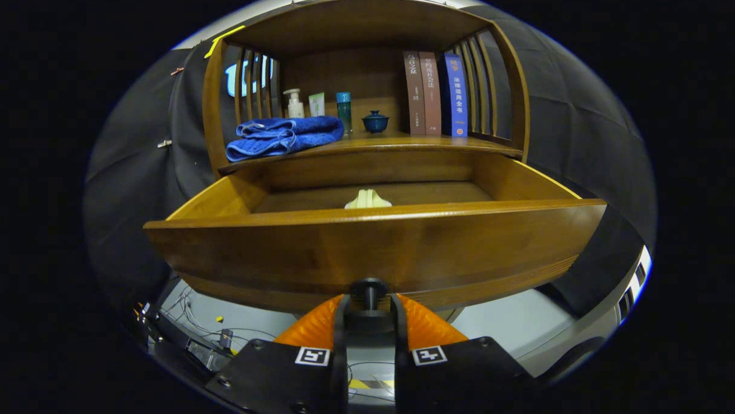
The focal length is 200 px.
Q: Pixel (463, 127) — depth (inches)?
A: 15.3 in
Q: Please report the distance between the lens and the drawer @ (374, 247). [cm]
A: 12.2 cm
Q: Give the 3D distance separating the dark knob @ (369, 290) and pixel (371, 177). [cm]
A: 32.6 cm
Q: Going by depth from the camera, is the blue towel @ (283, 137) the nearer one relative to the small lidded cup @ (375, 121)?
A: yes
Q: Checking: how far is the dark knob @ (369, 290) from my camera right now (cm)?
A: 12.9 cm
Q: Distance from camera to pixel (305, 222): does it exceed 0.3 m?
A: no
